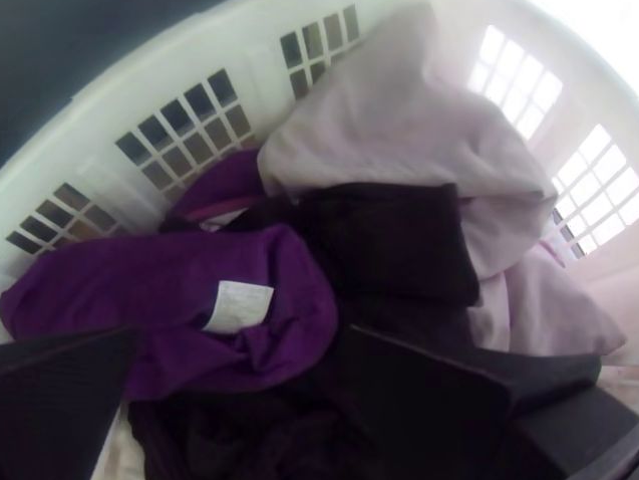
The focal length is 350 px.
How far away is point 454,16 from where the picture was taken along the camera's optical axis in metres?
0.249

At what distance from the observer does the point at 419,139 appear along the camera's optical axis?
0.823 feet

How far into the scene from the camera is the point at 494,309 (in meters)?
0.234

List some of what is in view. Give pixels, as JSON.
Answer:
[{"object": "white tag", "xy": [241, 307]}]

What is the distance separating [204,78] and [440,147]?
18.2cm

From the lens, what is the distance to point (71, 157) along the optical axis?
0.194m

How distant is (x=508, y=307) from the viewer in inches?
9.31

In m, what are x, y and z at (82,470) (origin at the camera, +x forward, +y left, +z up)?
(0.056, 0.055, -0.058)

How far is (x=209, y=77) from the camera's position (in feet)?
0.743

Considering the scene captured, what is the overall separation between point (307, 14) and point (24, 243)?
0.975 ft

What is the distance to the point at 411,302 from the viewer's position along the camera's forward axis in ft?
0.759

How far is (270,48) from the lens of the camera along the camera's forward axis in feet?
0.779

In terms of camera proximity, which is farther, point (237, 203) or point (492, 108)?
point (237, 203)

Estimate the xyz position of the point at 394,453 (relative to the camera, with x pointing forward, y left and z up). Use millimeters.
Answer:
(79, -23, -56)

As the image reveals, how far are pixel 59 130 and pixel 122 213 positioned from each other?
0.105 m

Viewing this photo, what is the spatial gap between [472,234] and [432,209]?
0.046m

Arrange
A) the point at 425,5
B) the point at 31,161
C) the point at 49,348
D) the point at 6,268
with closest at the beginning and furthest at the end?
the point at 49,348 → the point at 31,161 → the point at 6,268 → the point at 425,5

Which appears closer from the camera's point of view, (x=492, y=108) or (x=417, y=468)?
(x=417, y=468)
